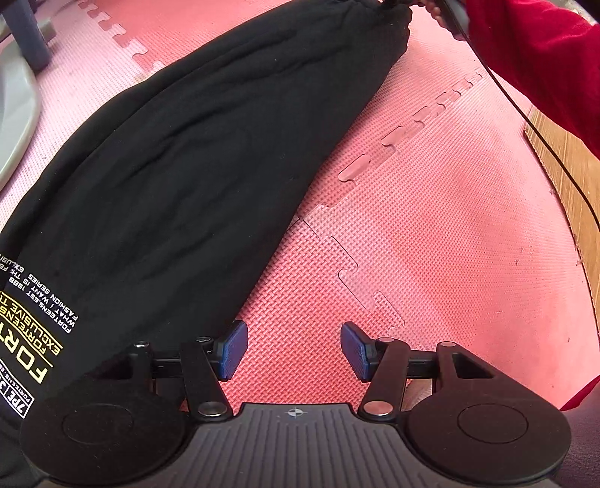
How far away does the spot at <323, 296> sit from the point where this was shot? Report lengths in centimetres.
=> About 26.2 centimetres from the camera.
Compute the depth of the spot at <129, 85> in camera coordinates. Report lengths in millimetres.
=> I'd estimate 219 millimetres.
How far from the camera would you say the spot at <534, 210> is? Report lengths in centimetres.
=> 37.0 centimetres from the camera.
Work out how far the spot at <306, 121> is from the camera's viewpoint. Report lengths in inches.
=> The depth is 10.0 inches.
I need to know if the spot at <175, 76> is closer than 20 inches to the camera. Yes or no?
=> Yes
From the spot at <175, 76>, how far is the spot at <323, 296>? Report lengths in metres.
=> My estimate is 0.263 metres.
